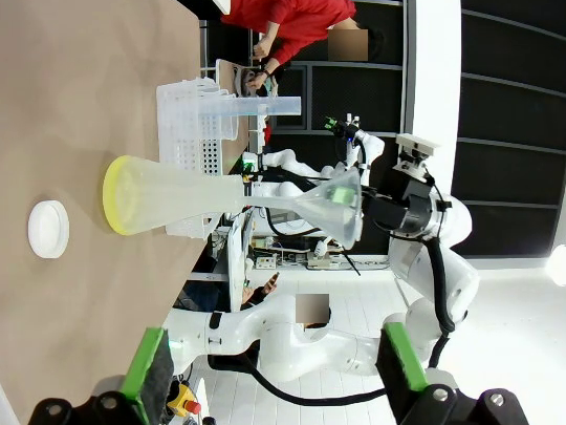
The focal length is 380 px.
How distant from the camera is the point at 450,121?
4.206m

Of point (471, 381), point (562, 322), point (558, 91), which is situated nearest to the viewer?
point (471, 381)

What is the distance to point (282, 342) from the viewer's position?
85.3 centimetres

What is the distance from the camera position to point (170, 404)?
95.2cm

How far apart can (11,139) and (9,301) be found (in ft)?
0.437

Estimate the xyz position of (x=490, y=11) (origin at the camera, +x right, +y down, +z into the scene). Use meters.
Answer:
(2.569, -2.518, 3.749)

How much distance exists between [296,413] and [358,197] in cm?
296.0

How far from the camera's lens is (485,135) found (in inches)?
170.50

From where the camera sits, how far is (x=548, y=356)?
3117 mm

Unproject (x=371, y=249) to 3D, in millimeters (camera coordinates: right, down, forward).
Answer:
(1230, 503, 5148)

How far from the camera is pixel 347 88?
444.6 cm

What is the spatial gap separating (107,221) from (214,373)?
10.722 feet

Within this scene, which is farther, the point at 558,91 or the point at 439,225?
the point at 558,91

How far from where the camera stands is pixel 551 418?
93.88 inches

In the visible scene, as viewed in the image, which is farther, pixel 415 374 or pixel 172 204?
pixel 172 204

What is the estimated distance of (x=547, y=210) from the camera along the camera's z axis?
4.651 meters

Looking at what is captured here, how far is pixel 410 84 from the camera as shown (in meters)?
4.157

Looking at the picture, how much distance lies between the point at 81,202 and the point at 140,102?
8.78 inches

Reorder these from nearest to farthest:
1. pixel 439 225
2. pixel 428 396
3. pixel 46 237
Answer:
pixel 428 396, pixel 46 237, pixel 439 225

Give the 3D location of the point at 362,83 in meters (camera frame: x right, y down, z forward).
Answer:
(0.971, -1.583, 4.408)

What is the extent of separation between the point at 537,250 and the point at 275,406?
454.7 cm

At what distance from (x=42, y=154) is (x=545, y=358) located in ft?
14.414

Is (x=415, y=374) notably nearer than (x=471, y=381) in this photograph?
Yes
